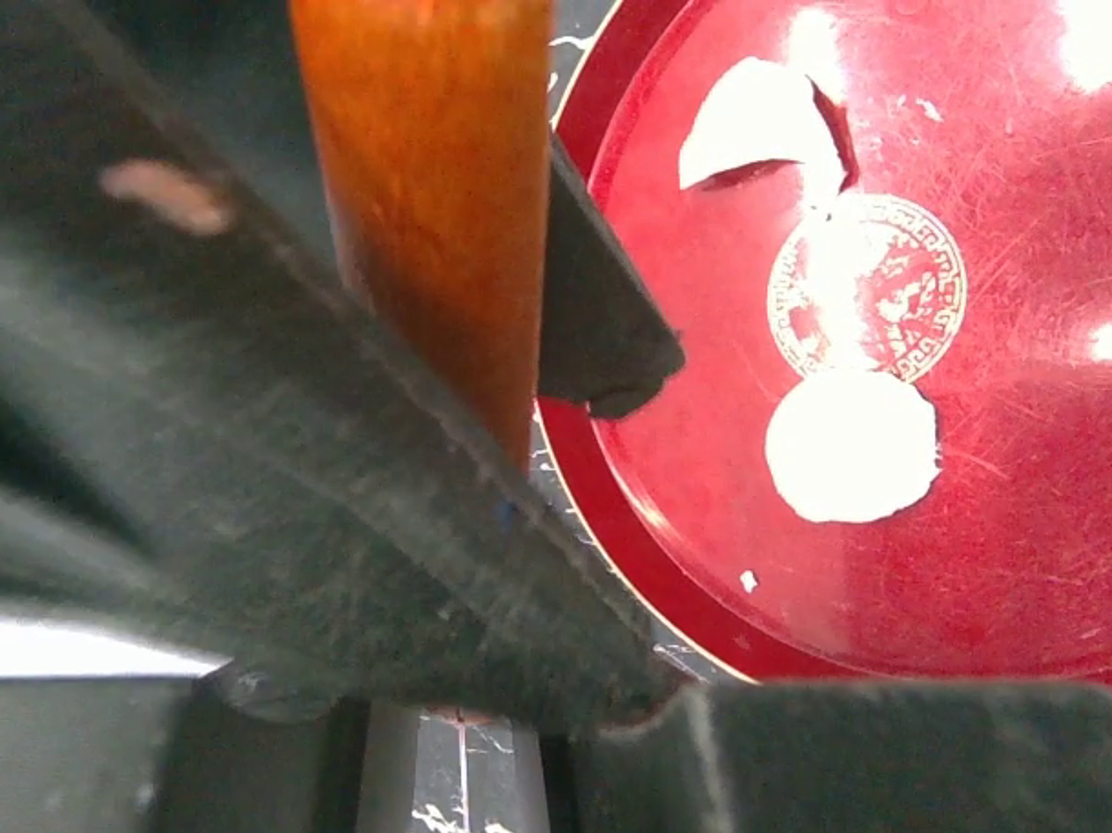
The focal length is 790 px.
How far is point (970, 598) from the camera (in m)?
0.27
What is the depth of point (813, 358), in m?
0.29
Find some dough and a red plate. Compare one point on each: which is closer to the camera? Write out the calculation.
Dough: at (852, 423), depth ~ 28.7 cm
Red plate: at (1050, 113), depth ~ 23.0 cm
Comparison: 23.0 < 28.7
Answer: red plate
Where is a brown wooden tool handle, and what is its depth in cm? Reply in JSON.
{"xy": [407, 217], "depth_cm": 6.5}
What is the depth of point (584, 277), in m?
0.08
